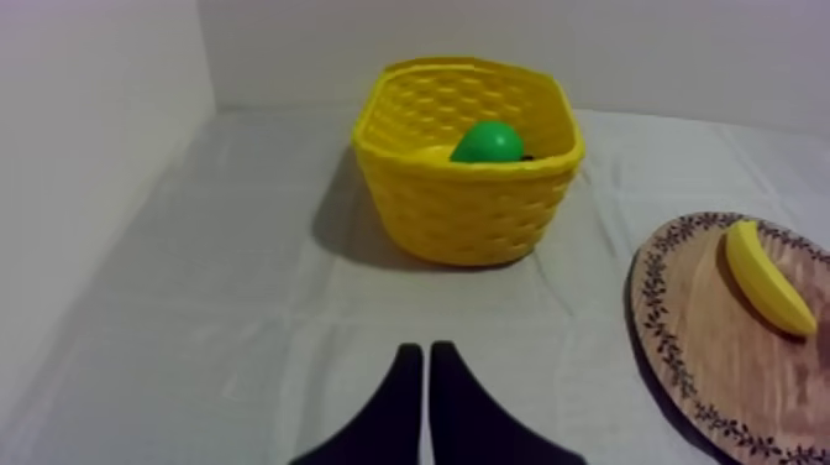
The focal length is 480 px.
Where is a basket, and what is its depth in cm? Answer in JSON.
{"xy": [469, 203], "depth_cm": 35.8}
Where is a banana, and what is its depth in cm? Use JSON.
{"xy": [768, 277], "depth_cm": 33.5}
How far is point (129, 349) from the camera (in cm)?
34.2
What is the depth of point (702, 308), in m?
0.35
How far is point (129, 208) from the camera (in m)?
0.48
